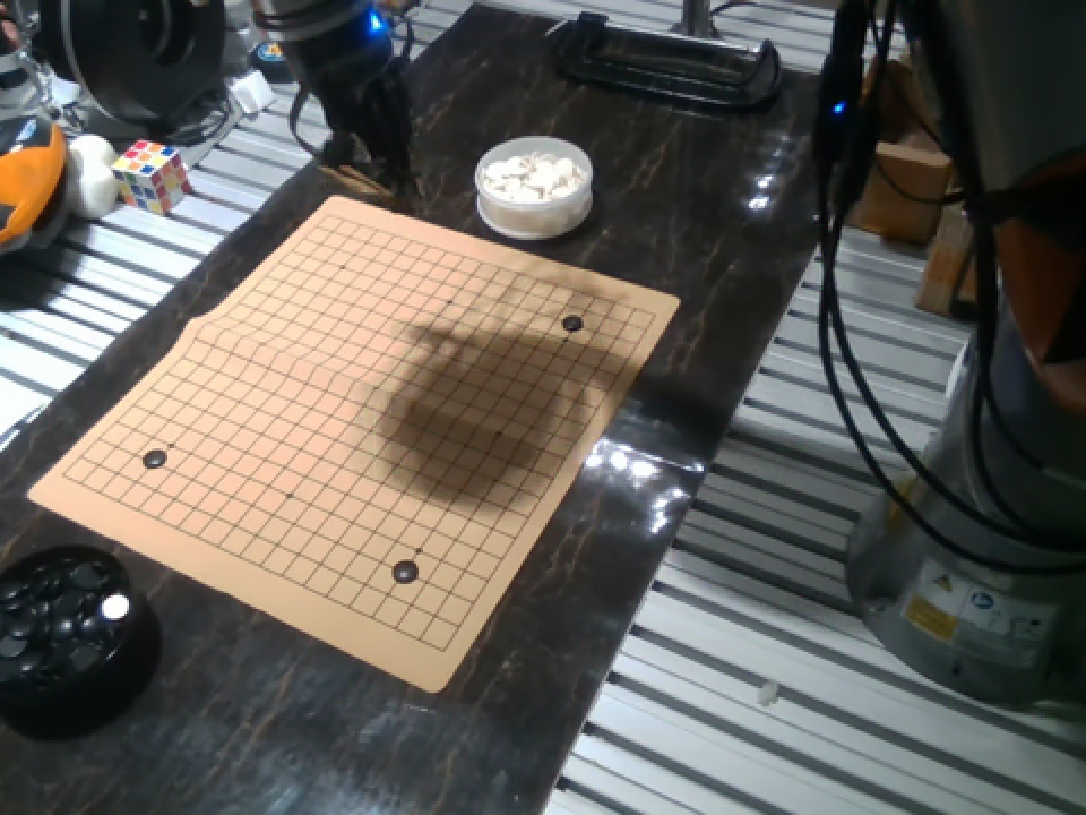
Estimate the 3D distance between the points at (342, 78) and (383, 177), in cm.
8.9
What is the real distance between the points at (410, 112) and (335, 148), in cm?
10.0
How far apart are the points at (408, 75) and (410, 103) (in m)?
0.02
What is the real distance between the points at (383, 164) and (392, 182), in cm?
2.4
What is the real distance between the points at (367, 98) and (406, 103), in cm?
5.7
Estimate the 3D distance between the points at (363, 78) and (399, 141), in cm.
8.8
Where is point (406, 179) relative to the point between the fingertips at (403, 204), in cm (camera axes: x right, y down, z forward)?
0.3, -1.7, -1.3
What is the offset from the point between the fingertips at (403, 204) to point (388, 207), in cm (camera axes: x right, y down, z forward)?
-1.0, 0.6, -1.9
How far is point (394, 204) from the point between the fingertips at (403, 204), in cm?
2.7
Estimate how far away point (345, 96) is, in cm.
73.9
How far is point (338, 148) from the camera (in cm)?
74.4
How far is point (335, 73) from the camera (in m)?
0.72
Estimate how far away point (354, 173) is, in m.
0.75
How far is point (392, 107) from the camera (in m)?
0.79
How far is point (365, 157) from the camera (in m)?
0.79
